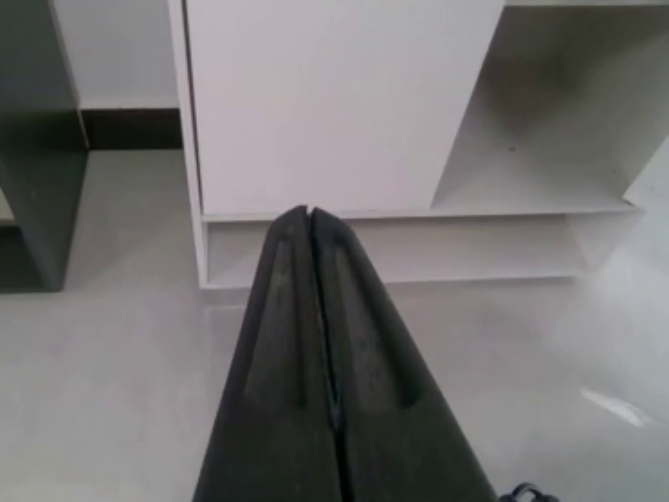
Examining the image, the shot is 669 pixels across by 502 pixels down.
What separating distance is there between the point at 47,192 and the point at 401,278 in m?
0.388

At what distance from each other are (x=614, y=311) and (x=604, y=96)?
0.769ft

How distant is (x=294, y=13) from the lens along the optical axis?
1.307 ft

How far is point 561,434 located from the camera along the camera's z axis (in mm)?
600

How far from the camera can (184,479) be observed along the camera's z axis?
0.521 meters

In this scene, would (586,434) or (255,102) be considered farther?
(586,434)

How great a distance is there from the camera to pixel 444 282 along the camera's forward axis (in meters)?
0.694

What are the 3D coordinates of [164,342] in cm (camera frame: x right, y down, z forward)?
(-17.7, 9.5, 59.9)

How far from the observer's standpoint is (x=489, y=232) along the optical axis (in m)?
0.704

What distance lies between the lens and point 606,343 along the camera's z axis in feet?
2.199

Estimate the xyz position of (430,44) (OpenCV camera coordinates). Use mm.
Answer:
(67, -148, 435)

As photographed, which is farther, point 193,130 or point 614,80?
point 614,80

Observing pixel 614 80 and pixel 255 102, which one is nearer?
pixel 255 102

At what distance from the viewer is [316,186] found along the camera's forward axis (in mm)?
534

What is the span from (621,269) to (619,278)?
0.011 metres

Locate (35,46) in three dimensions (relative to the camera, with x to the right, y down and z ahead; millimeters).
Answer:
(-295, -203, 550)

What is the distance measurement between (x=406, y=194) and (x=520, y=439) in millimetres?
262

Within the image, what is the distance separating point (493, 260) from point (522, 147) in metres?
0.127

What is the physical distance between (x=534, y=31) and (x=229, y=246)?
42.7 centimetres

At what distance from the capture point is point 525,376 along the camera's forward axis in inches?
24.93

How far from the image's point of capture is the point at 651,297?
28.07 inches
